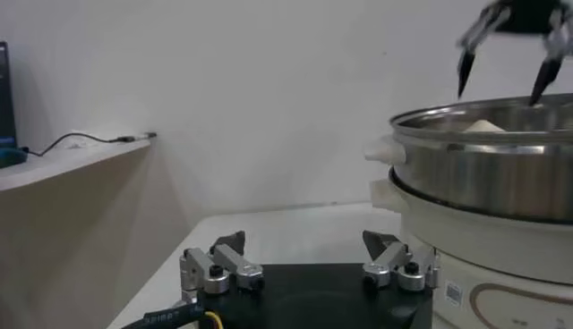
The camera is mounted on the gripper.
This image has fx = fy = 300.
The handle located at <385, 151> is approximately 4.6 cm in width.
